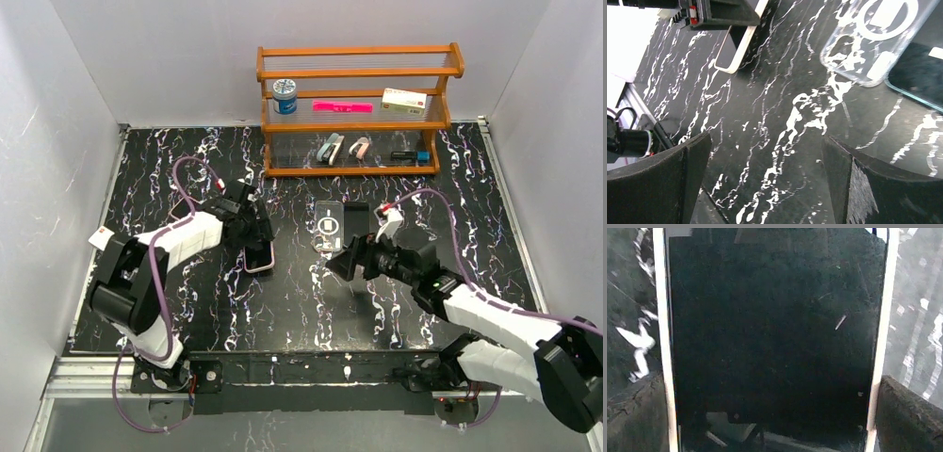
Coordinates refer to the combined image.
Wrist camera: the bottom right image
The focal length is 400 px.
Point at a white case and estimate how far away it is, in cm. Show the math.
Pixel: (775, 342)
Endpoints: (663, 367), (882, 367)
Apparent size = 882 − 663 = 219 px
Physical size ≈ 7.5 cm
Distance = focal length × physical size ÷ apparent size = 400 × 7.5 ÷ 219 = 13.7 cm
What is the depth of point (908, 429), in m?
0.107
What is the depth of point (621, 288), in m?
0.143
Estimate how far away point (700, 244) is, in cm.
12.1
